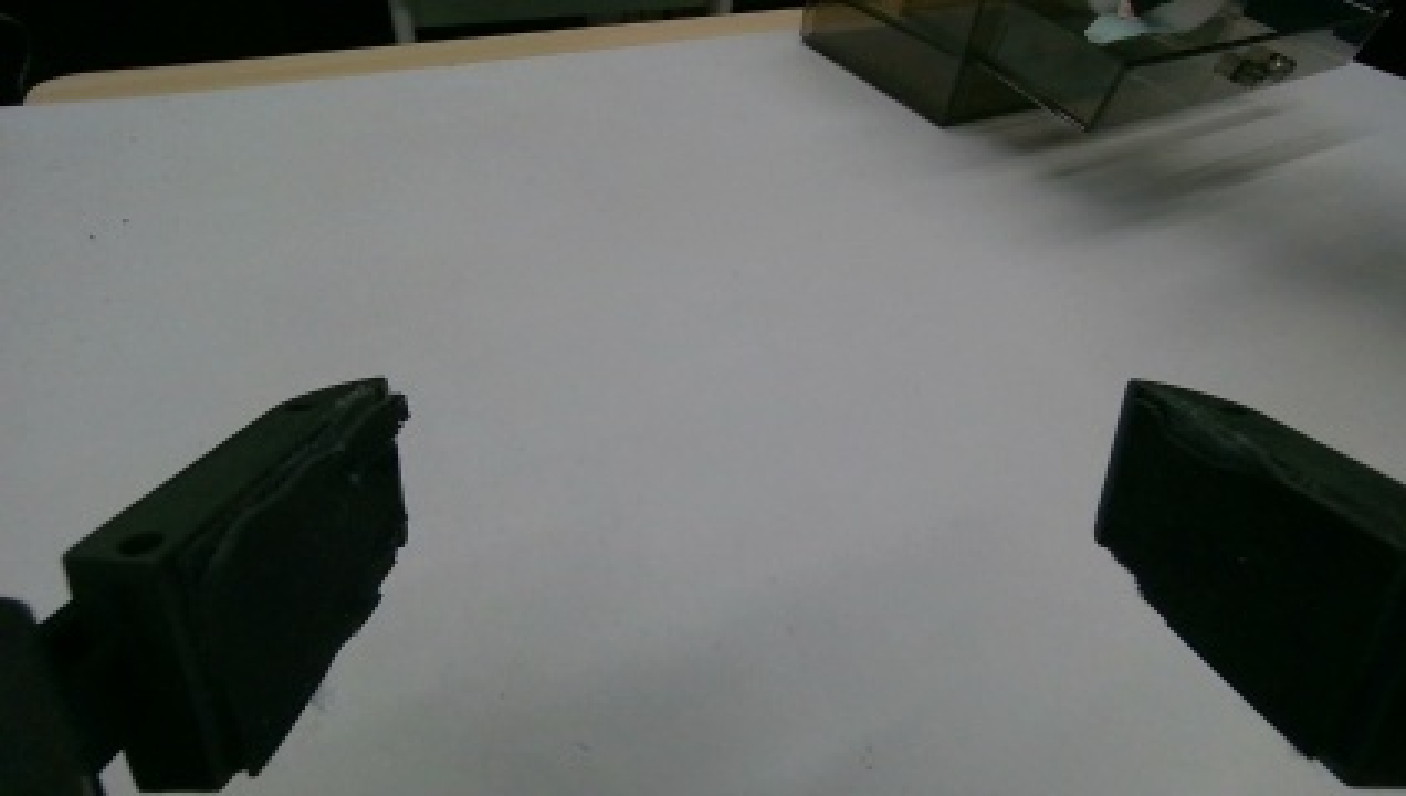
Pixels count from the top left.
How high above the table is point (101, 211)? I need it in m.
Roughly 0.000 metres

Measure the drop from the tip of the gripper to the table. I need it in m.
Roughly 0.078 metres

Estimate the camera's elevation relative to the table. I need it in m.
Roughly 0.158 metres

